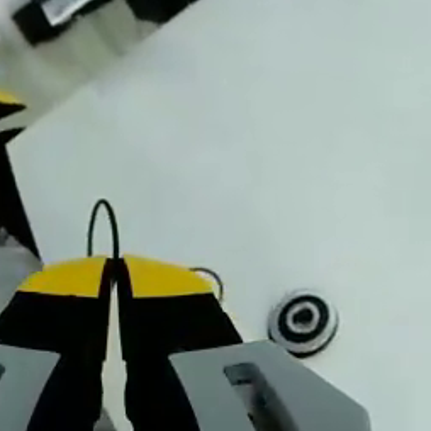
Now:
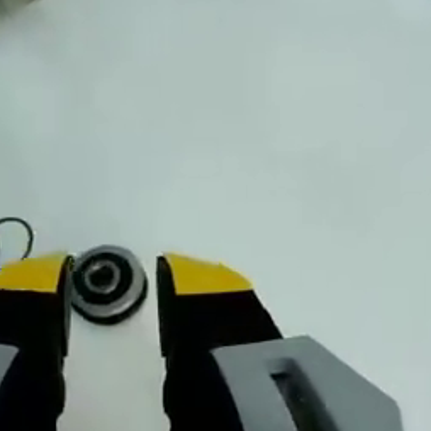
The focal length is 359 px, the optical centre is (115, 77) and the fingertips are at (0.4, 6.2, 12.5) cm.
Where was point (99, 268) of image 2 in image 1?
[299, 310]
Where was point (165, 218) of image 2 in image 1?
[342, 252]
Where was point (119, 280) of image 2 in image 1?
[318, 320]
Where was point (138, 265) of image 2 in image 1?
[330, 304]
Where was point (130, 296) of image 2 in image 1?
[326, 332]
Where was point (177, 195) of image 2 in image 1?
[349, 229]
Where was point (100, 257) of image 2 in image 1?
[300, 299]
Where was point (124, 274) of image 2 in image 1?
[322, 313]
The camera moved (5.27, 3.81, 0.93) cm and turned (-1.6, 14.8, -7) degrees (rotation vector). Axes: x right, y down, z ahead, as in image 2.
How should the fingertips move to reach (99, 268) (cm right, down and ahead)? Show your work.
Match in image 1: (299, 310)
Lens distortion: too large to triangulate
Depth by eye ≈ 17.0 cm
Right of the camera ≈ -0.9 cm
Down from the camera ≈ 10.1 cm
From the fingertips = (right, down, depth) − fingertips = (-0.9, 10.1, 17.0) − (0.4, 6.2, 12.5) = (-1.3, 3.9, 4.5) cm
Between the fingers? no
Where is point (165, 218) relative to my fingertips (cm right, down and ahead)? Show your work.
Match in image 1: (342, 252)
Lens distortion: too large to triangulate
Depth by eye ≈ 21.0 cm
Right of the camera ≈ 3.1 cm
Down from the camera ≈ 8.7 cm
From the fingertips = (right, down, depth) − fingertips = (3.1, 8.7, 21.0) − (0.4, 6.2, 12.5) = (2.7, 2.5, 8.5) cm
Between the fingers? no
